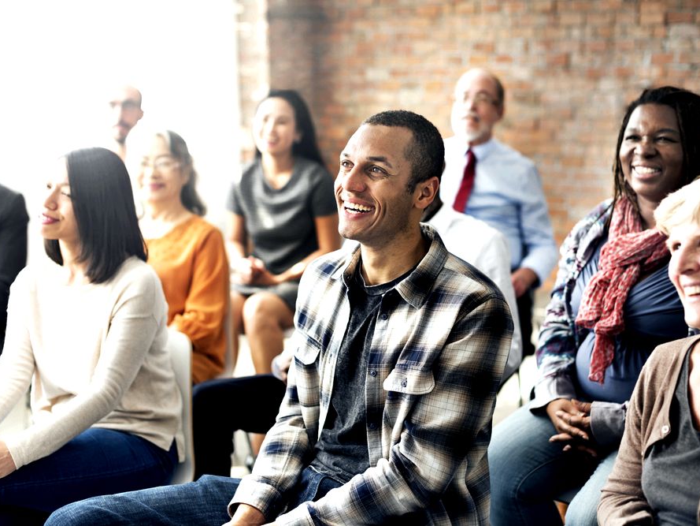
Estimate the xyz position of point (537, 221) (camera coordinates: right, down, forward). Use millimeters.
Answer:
(783, -174, 3669)

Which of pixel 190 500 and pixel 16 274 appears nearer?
pixel 190 500

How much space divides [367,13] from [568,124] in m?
1.57

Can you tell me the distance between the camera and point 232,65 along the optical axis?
5.76 meters

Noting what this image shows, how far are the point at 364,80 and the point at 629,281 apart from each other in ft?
13.9

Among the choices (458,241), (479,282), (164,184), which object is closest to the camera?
(479,282)

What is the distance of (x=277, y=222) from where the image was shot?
3.71 metres

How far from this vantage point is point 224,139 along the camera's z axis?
5.83m

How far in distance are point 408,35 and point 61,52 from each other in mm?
2341

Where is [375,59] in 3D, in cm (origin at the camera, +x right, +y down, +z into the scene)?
(18, -140, 607)

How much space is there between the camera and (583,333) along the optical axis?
227cm

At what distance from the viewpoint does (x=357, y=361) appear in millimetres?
1787

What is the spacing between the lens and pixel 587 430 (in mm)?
2058

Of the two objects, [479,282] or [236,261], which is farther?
[236,261]

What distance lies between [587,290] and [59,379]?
135cm

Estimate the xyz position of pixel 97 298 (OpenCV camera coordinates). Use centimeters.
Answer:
(-64, 9, 223)

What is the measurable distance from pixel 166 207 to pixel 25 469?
1324 mm

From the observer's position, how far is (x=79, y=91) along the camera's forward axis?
4.70m

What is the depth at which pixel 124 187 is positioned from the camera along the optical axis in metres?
2.31

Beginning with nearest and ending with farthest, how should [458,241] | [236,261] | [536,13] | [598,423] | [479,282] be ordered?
[479,282]
[598,423]
[458,241]
[236,261]
[536,13]

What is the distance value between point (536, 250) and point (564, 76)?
246cm

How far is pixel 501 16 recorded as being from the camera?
5.72m

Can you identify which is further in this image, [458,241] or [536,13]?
[536,13]
